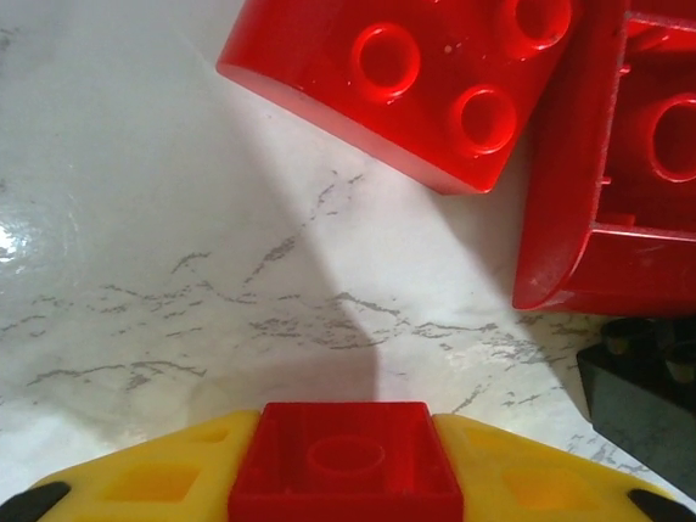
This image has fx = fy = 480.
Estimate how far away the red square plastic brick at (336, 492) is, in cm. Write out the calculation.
Actual size ≈ 3.1 cm
Endpoints: (231, 492), (460, 492)
Size in pixels = 460 - 231 = 229 px
Depth = focal length · actual size / size in pixels = 480 · 3.1 / 229 = 6.5 cm
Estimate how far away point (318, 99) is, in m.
0.07
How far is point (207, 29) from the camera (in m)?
0.08
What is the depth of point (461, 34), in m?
0.07
